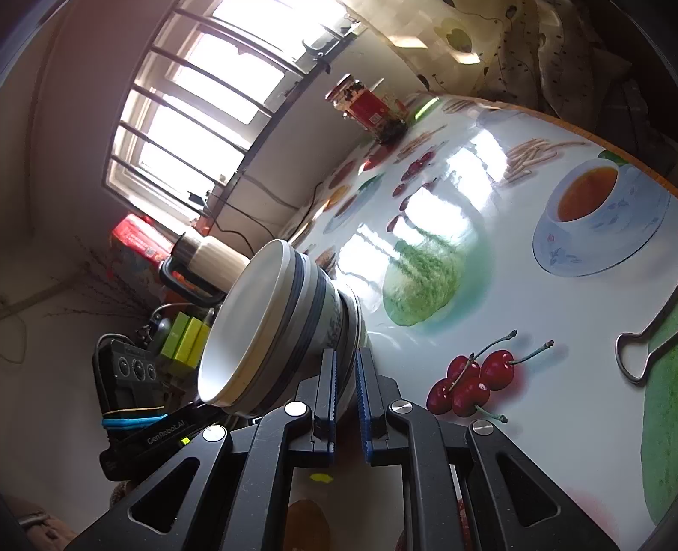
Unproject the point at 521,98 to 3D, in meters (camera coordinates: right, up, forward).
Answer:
(0.310, 0.308, 0.291)

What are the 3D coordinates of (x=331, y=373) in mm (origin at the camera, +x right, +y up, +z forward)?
(-3, -38, 99)

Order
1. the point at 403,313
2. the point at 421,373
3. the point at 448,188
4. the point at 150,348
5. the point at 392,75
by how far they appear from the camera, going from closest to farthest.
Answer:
the point at 421,373, the point at 403,313, the point at 448,188, the point at 392,75, the point at 150,348

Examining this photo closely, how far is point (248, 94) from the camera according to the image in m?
0.560

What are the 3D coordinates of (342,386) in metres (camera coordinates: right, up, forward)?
(0.002, -0.056, 0.126)

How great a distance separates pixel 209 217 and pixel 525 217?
879 mm

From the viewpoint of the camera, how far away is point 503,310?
0.110 metres

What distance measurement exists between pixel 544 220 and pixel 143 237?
1024 mm

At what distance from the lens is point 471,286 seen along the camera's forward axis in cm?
13.5

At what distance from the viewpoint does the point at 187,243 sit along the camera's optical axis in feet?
1.904

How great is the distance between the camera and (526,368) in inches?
3.36

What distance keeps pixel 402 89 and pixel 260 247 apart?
640 mm

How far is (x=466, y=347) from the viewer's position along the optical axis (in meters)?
0.118

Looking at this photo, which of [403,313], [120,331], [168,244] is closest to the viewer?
[403,313]

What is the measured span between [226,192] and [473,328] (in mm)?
808

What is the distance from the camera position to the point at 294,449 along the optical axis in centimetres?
6.2

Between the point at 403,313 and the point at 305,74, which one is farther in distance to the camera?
the point at 305,74

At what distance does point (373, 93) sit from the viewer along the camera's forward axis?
0.390 m

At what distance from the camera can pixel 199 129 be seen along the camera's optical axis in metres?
0.629

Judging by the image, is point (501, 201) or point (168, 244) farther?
point (168, 244)

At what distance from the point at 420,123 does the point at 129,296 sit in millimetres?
1261

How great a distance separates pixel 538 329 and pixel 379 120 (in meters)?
0.393

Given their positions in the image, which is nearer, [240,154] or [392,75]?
[392,75]
